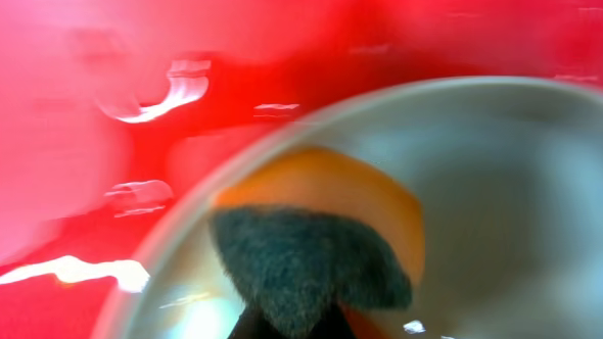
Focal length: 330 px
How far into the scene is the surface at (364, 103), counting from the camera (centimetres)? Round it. 9
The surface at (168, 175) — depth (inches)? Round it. 3
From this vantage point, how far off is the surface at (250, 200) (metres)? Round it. 0.09
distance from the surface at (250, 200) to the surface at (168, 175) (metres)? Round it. 0.02
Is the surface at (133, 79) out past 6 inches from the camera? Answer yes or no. no
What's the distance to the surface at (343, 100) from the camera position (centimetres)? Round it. 9
